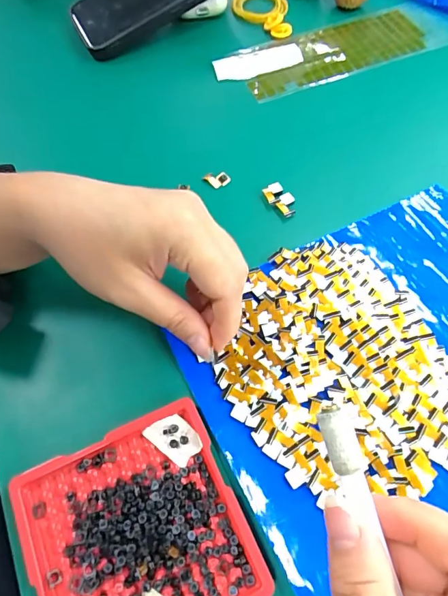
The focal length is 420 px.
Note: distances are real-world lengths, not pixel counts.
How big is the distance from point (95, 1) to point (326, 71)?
0.749ft

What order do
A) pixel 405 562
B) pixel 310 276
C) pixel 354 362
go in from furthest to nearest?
pixel 310 276
pixel 354 362
pixel 405 562

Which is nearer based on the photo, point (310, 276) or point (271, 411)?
point (271, 411)

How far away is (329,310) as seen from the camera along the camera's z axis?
26.2 cm

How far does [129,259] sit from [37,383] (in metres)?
0.112

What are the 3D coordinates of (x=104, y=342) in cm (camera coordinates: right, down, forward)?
(-7.4, 2.7, 25.8)

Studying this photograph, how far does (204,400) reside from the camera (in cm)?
23.8

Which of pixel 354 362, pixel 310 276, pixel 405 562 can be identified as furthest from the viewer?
pixel 310 276

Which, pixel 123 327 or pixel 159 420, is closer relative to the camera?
pixel 159 420

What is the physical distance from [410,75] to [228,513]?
1.403 feet

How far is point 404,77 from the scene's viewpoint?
0.410 m

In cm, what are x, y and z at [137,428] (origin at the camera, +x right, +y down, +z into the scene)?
(-4.6, 7.0, 22.5)

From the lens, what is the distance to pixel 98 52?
0.377 metres

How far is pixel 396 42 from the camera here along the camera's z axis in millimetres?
418

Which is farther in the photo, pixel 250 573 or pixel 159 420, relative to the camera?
pixel 159 420

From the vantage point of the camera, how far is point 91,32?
382 mm

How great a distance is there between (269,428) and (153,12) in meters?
0.368

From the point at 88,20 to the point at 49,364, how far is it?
0.320 meters

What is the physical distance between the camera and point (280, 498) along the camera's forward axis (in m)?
0.215

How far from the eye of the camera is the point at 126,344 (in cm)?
25.8

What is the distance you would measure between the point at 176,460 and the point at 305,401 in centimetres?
7.8

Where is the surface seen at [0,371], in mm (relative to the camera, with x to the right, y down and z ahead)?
(-133, 44, 249)

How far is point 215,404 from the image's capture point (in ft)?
0.778
